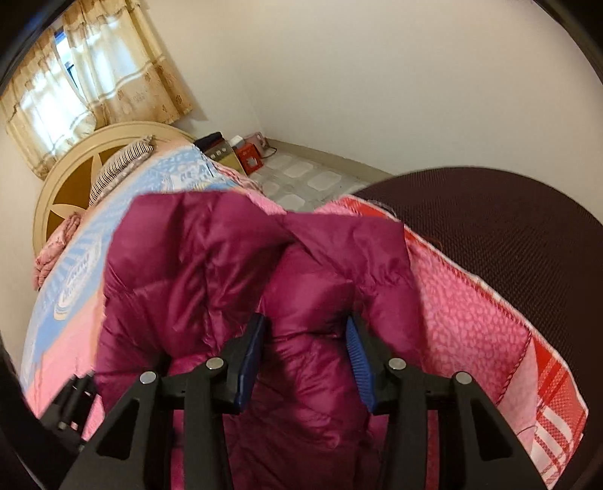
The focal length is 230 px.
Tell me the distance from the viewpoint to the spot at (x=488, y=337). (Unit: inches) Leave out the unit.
4.7
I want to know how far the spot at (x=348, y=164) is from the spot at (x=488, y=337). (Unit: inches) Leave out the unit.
55.0
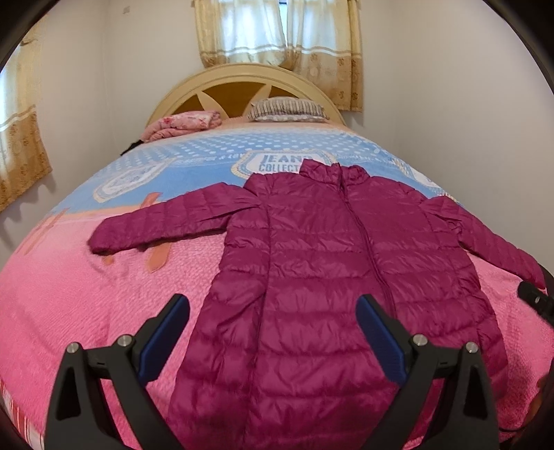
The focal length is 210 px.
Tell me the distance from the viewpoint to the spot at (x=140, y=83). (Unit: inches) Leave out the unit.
52.6
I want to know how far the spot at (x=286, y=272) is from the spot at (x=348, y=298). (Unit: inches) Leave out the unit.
3.3
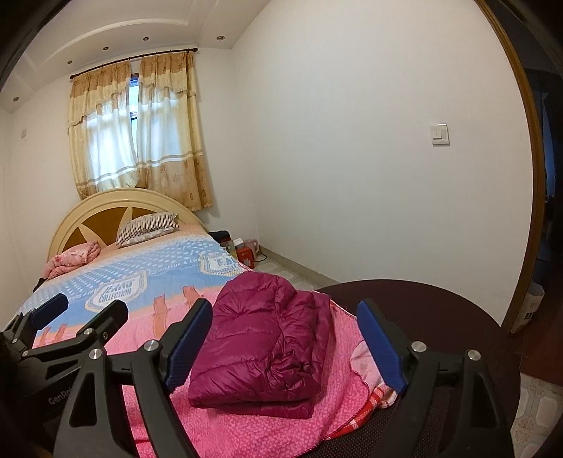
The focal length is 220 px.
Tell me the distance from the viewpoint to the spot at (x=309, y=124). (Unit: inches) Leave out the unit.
52.7
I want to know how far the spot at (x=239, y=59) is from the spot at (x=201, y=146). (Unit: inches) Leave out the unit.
45.4
